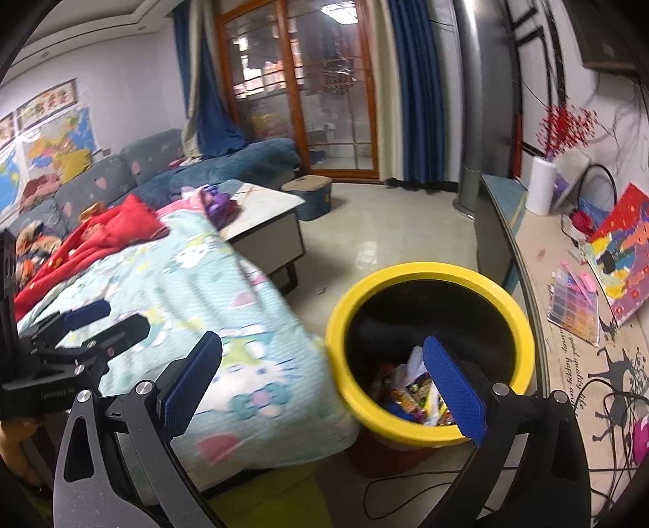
Q: What's the depth of the yellow-rimmed trash bin located at (410,280) in this frame?
A: Measured from the camera, the yellow-rimmed trash bin located at (410,280) is 37.1 centimeters away.
Q: Report the depth value at the sofa located at (142,171).
A: From the lens, the sofa located at (142,171) is about 208.5 centimeters away.
Q: The spot at pixel (321,151) is how far from the camera?
A: The camera is separated from the spot at pixel (321,151) by 237.4 centimeters.
Q: Can you tell if the spot at pixel (366,321) is more than 19 centimeters away from the camera?
A: Yes.
Q: Compute the norm of the vector from the sofa located at (142,171) to the yellow-rimmed trash bin located at (410,280).
A: Between the sofa located at (142,171) and the yellow-rimmed trash bin located at (410,280), the distance is 295.0 centimeters.
Q: how far away is the spot at pixel (366,321) from the low table located at (272,211)
A: As the crow flies, the low table located at (272,211) to the spot at pixel (366,321) is 62.6 centimeters.
